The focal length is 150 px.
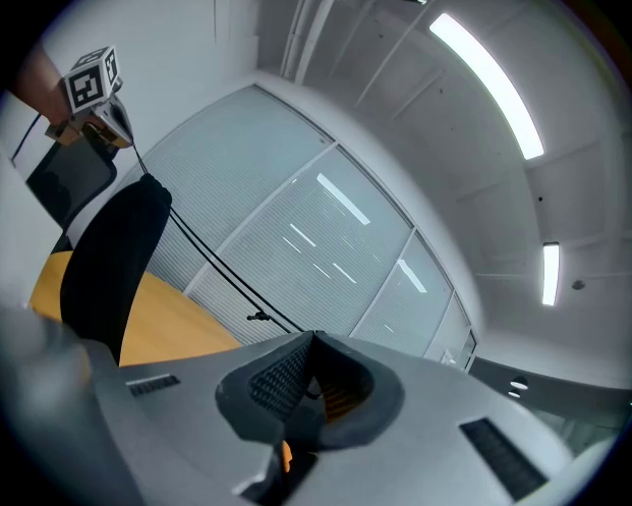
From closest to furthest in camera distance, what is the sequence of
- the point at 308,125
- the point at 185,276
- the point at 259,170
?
the point at 185,276
the point at 259,170
the point at 308,125

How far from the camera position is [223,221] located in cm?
88.9

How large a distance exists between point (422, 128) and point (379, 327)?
2.116 metres

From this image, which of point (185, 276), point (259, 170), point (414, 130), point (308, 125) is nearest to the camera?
point (185, 276)

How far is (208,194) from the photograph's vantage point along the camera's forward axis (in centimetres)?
86.5

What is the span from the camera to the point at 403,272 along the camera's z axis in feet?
4.175

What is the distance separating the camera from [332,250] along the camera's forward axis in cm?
108.0

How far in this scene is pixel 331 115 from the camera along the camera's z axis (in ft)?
3.939

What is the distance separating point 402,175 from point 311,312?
1590 millimetres

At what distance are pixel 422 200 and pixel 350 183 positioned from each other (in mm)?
967

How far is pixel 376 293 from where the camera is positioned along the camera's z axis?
1166mm

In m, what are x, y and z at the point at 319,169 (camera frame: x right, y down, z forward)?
(0.022, -0.643, 1.100)

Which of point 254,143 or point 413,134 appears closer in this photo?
point 254,143

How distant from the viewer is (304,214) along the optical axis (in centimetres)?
104.1

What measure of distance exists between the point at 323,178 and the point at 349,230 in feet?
1.460

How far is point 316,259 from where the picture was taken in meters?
1.042

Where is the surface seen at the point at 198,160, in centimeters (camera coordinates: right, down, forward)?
(-83.7, -66.6, 84.9)

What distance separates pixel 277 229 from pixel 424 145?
1.958 meters

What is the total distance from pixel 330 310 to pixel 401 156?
1759 millimetres

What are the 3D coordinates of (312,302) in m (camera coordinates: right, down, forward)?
(-0.021, 0.340, 1.014)

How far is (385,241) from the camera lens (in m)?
1.225

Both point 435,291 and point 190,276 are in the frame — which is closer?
point 190,276

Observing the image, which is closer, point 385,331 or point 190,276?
point 190,276
